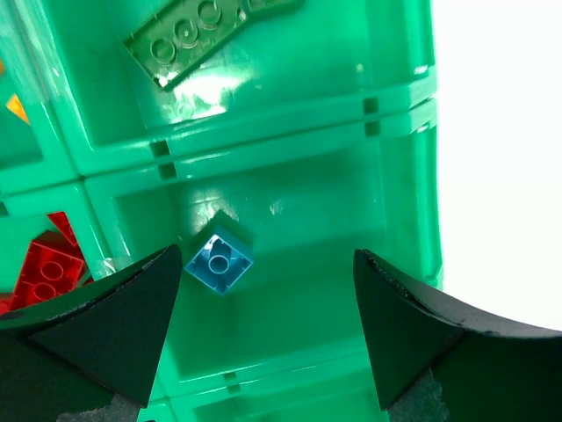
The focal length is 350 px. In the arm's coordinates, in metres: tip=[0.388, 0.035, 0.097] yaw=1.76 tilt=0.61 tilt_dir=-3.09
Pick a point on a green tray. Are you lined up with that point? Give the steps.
Green tray: at (332, 61)
Spot straight below the gripper: (259, 203)
Gap right in the picture ≈ 0.045 m
Gap up in the picture ≈ 0.089 m
Picture right, in the arm's axes = (cos(yaw), sin(yaw)) = (cos(1.76), sin(1.76)) = (-0.188, 0.982)
Picture up, in the arm's axes = (-sin(yaw), cos(yaw)) = (-0.982, -0.188)
Move = gap right × picture right + gap up × picture up = 0.045 × (-0.188, 0.982) + 0.089 × (-0.982, -0.188) = (-0.096, 0.027) m
Goal = tip + move = (0.388, 0.035) + (-0.096, 0.027) = (0.292, 0.062) m
Distance to move = √((-0.096)² + 0.027²) = 0.100 m
Lined up (within 0.02 m)? 0.100 ≥ 0.02, so no
